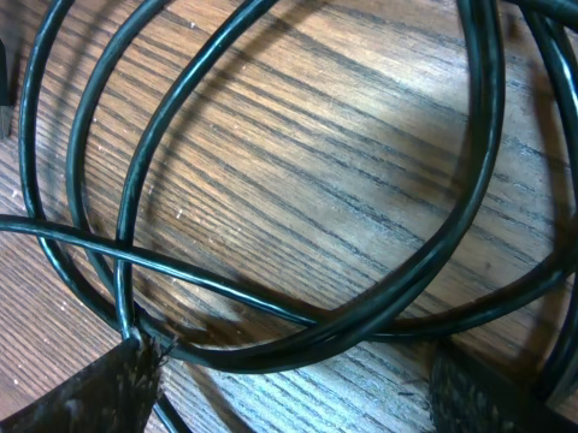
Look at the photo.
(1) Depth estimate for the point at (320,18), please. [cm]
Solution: 10.0
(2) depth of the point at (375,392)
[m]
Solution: 0.103
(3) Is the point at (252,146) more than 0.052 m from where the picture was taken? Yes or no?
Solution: Yes
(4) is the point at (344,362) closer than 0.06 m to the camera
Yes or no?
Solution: No
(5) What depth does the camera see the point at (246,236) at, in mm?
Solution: 113
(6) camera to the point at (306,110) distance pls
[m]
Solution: 0.104
